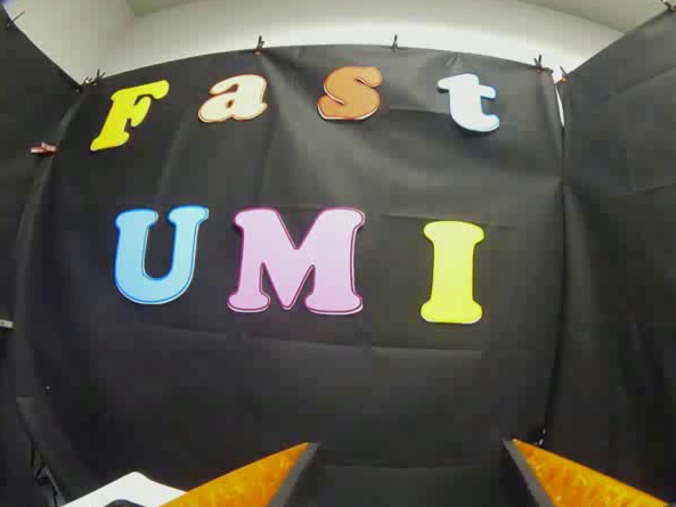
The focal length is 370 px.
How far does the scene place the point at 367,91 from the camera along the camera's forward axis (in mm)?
1105

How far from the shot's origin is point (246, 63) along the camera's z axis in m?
1.169

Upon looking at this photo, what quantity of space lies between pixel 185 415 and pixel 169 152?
0.889 m

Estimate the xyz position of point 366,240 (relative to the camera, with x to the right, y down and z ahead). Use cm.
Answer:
(7.3, -3.8, 97.4)

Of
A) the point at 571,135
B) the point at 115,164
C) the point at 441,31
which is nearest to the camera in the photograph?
the point at 571,135

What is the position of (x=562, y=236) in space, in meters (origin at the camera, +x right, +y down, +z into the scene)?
(0.646, -0.073, 0.949)

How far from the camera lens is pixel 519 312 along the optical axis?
0.909 meters

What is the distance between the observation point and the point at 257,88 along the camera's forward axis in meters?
1.135

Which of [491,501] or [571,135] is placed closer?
[491,501]

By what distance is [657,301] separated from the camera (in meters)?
0.594

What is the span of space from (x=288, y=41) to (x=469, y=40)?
69.5 centimetres

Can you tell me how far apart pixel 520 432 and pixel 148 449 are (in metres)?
1.095

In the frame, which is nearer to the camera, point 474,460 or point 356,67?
point 474,460

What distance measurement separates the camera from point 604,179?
806mm

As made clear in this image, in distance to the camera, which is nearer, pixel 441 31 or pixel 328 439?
pixel 328 439

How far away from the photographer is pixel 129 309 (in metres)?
0.958

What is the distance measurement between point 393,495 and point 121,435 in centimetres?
84.0

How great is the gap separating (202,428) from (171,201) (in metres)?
0.735

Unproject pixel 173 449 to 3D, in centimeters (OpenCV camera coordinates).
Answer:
(-50.8, 60.6, 85.7)

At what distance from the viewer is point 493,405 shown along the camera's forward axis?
0.852 m

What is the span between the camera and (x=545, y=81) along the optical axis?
1.087 m

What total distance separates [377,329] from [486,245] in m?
0.393

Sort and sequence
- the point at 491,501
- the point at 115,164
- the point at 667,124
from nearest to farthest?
the point at 667,124
the point at 491,501
the point at 115,164
